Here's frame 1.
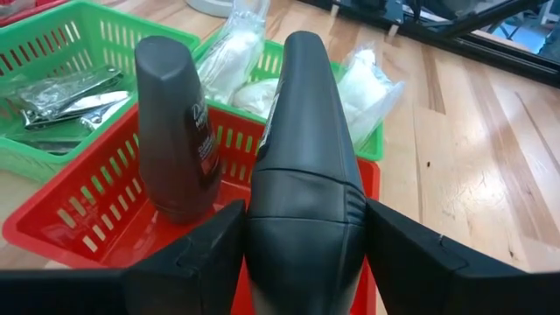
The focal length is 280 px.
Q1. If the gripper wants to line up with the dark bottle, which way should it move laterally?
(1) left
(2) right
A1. (1) left

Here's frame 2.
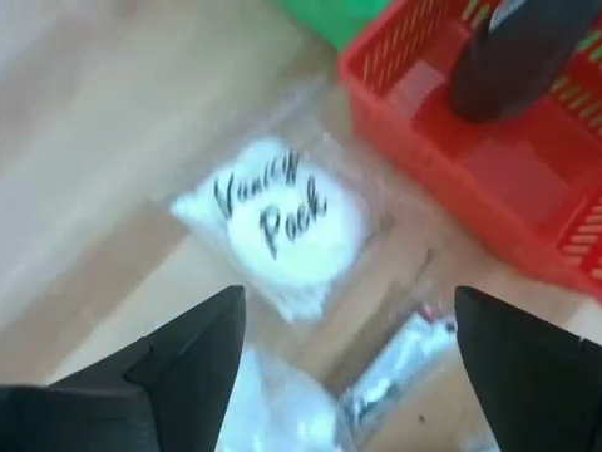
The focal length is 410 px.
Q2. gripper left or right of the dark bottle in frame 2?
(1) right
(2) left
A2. (2) left

